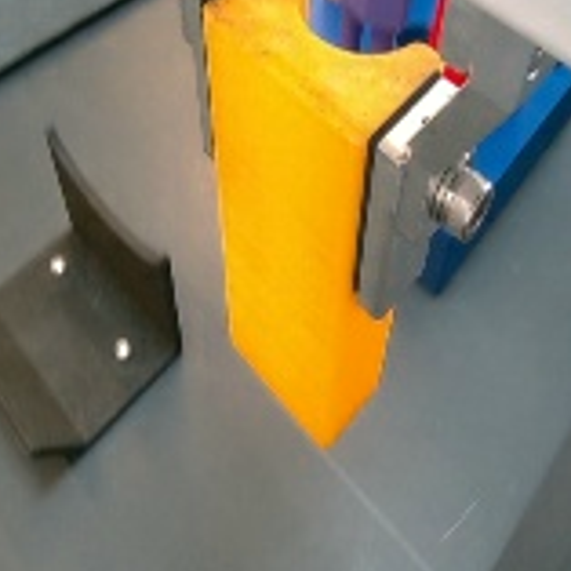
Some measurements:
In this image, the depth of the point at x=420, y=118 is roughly 4.4 inches.
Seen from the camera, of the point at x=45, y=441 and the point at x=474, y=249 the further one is the point at x=474, y=249.
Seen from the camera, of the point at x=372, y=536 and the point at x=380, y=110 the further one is the point at x=372, y=536.
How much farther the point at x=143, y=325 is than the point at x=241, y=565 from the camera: 2.6 inches.
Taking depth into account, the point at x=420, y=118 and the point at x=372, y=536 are 10.0 inches apart.
